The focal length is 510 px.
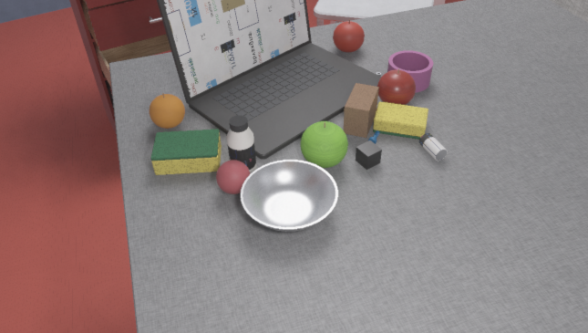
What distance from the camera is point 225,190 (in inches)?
32.58

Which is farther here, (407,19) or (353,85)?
(407,19)

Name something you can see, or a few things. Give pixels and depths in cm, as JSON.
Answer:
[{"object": "cube", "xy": [368, 154], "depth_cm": 87.4}, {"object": "sponge", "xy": [400, 120], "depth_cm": 94.3}, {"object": "ball", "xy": [232, 176], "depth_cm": 81.5}, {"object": "bottle", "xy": [242, 142], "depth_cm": 83.2}]

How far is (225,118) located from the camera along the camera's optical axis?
993 millimetres

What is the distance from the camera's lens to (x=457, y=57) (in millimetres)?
1166

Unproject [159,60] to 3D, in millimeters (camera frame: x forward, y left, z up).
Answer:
(1186, 314, 248)

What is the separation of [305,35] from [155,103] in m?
0.417

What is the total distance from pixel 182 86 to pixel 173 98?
0.061 meters

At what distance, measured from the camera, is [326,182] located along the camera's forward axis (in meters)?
0.828

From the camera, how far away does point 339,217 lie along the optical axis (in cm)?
81.0

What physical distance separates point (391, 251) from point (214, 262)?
26.2 centimetres

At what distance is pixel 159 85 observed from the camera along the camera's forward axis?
3.634ft

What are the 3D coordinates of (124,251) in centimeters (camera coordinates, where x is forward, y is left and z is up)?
(167.0, 55.7, -27.8)

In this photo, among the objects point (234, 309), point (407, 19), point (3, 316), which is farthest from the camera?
point (3, 316)

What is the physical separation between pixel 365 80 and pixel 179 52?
1.277 ft

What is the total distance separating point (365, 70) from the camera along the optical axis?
111.1 cm

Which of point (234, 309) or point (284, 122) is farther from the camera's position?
point (284, 122)

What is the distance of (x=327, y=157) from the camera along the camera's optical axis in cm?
85.1
